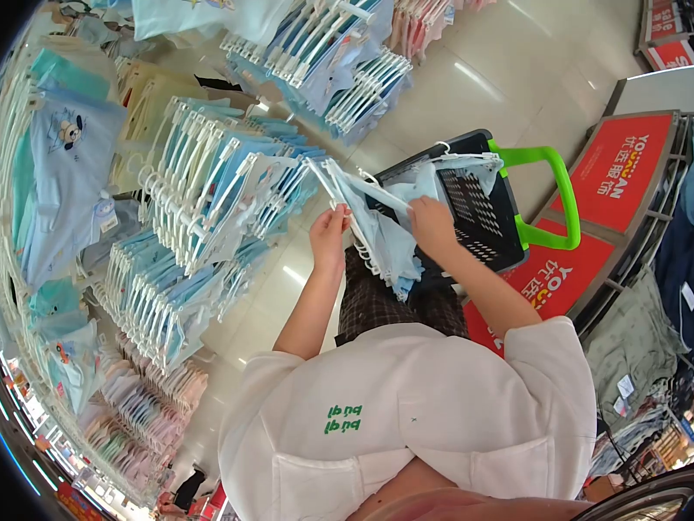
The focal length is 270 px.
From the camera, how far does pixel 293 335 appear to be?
41.2 centimetres

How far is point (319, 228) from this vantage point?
45.5 centimetres

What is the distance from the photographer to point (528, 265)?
0.96 meters

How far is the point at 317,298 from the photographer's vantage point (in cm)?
42.4

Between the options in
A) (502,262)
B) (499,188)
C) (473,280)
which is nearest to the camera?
(473,280)

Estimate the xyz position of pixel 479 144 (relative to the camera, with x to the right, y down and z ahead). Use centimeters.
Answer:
(35.2, -31.2, 60.3)

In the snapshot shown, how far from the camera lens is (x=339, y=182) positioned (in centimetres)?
55.5

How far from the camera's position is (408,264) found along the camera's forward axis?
834mm

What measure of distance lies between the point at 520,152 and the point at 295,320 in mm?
579

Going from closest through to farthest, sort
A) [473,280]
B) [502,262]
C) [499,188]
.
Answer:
1. [473,280]
2. [499,188]
3. [502,262]

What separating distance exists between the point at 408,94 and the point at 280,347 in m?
1.28

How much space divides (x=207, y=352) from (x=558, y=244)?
230.7 cm

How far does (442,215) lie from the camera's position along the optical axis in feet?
1.44

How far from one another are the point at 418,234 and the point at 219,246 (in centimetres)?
40.1

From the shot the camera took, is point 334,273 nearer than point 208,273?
Yes

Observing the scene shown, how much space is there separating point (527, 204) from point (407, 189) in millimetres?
1023

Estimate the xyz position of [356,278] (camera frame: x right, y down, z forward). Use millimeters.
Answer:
(35, 64, 975)

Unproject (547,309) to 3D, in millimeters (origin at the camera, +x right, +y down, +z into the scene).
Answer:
(680, 178, 711)

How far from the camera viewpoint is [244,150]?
40.7 centimetres

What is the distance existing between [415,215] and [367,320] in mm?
301

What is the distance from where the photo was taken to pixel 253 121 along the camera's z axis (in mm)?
658

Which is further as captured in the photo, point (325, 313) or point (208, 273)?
point (208, 273)
